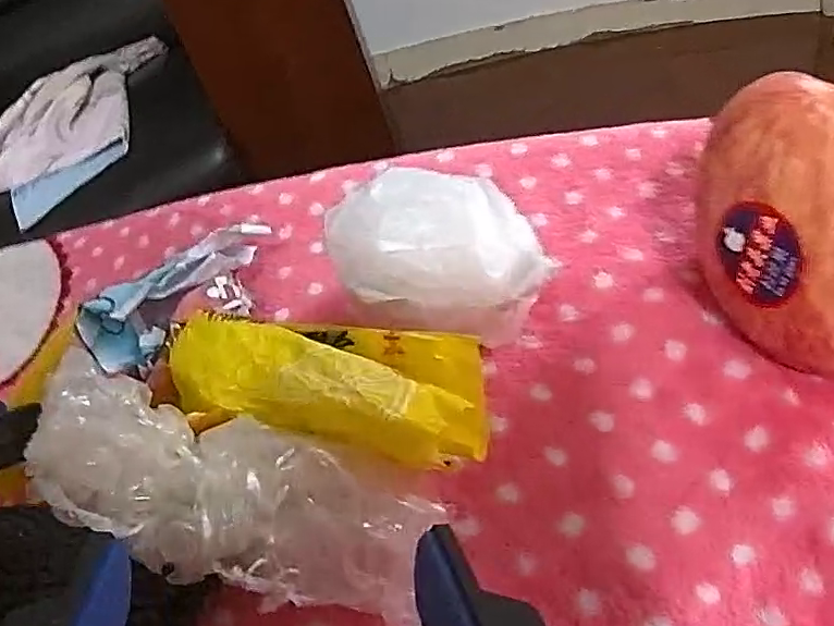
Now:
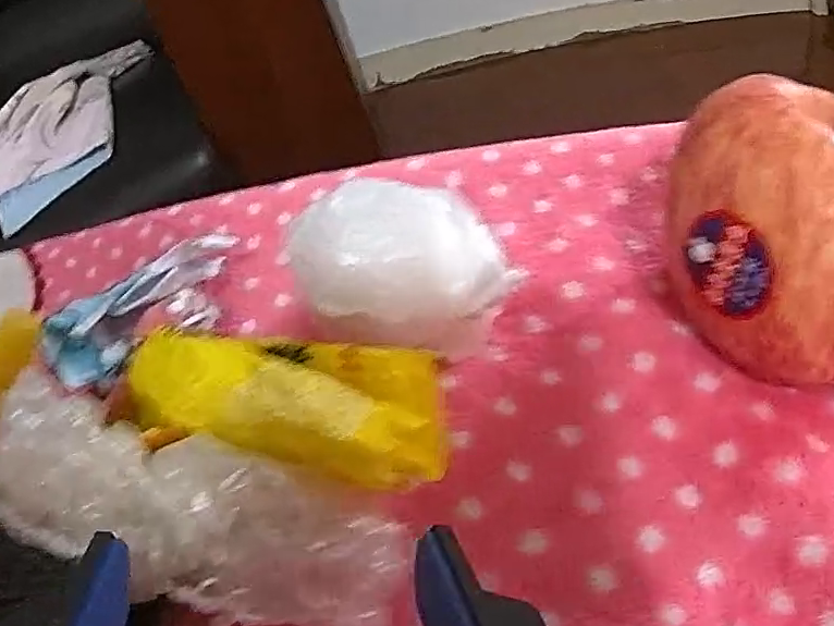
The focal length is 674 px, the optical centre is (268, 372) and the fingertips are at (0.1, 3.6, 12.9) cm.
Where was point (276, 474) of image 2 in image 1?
[324, 454]
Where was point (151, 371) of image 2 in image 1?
[193, 355]
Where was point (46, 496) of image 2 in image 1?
[94, 477]
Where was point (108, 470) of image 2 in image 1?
[157, 451]
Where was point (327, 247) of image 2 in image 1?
[365, 235]
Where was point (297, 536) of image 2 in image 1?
[345, 515]
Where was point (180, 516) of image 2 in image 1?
[229, 496]
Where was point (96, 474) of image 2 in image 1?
[145, 454]
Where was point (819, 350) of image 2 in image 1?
out of view
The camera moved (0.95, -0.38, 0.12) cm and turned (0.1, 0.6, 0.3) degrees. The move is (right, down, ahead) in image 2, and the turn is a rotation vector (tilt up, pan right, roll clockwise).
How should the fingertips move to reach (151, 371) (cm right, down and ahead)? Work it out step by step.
Same point in image 1: (193, 355)
Lens distortion: small
Corrected for the turn = (193, 355) rotated by (-0.1, -0.6, -0.3) degrees = (186, 357)
Shift in x = 186 - 151 = 35 px
Pixels from centre = 186 - 268 = -82 px
Depth = (focal length × move right - pixels from centre × move ahead) / shift = (674 × 0.95 - (-82) × 0.12) / 35 = (640.3 - (-9.84)) / 35 = 650.14 / 35 = 18.6 cm
Right of the camera = (x - centre x) × depth / focal length = (151 - 268) × 18.6 / 674 = -3.2 cm
Down from the camera = (y - centre y) × depth / focal length = (371 - 372) × 18.6 / 674 = 0.0 cm
From the fingertips = (right, down, depth) - fingertips = (-3.2, 0.0, 18.6) - (0.1, 3.6, 12.9) = (-3.3, -3.6, 5.7) cm
Would closing now pinch that exact spot? no
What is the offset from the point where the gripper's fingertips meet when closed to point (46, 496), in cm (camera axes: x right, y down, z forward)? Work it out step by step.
Same point in image 1: (94, 477)
Lens distortion: too large to triangulate
Estimated depth ≈ 14.4 cm
Right of the camera ≈ -5.0 cm
Down from the camera ≈ 2.8 cm
From the fingertips = (right, down, depth) - fingertips = (-5.0, 2.8, 14.4) - (0.1, 3.6, 12.9) = (-5.1, -0.8, 1.5) cm
Would closing now pinch that exact spot? no
